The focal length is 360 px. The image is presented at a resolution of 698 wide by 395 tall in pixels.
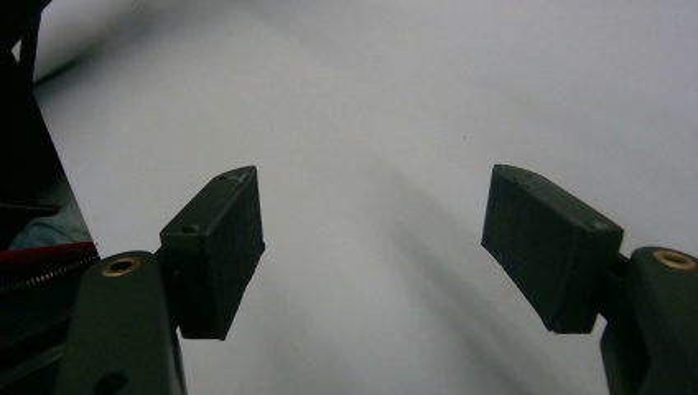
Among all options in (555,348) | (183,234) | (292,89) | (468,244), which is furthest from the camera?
(292,89)

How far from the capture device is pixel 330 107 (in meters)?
0.217

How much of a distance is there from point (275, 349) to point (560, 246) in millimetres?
124

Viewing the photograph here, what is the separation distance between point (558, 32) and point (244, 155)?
0.628 ft

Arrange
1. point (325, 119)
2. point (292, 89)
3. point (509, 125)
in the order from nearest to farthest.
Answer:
point (509, 125)
point (325, 119)
point (292, 89)

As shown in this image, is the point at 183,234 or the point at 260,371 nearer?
the point at 183,234

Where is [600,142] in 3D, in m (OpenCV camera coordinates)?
(0.111, -0.024, 0.157)

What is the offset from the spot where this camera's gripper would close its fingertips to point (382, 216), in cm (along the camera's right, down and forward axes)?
(0.8, 0.3, 5.9)

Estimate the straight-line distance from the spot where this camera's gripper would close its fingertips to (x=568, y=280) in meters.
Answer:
0.055

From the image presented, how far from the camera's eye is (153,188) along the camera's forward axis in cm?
23.1

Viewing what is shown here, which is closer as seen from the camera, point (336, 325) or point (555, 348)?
point (555, 348)

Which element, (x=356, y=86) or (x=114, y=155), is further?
(x=114, y=155)

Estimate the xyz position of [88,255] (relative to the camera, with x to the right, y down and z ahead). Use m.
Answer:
(-0.176, 0.040, 0.241)

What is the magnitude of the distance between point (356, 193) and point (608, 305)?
4.85 inches

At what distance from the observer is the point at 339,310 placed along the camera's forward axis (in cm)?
15.5

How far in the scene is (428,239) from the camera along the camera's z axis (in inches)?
6.24

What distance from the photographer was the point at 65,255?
235 mm

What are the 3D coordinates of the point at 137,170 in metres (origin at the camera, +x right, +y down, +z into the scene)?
(-0.146, -0.019, 0.246)

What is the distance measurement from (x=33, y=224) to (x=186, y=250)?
33.1cm

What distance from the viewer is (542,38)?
0.194 meters

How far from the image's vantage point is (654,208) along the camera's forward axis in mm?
137

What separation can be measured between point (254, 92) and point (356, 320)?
170mm

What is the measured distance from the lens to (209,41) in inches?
11.68

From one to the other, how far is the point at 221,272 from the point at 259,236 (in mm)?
27

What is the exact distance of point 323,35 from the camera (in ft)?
0.832

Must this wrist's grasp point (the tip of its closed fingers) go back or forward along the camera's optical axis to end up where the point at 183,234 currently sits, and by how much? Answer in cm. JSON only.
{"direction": "back", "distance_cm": 4.3}

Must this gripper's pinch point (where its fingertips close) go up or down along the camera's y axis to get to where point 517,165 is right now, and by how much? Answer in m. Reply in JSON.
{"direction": "up", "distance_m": 0.021}
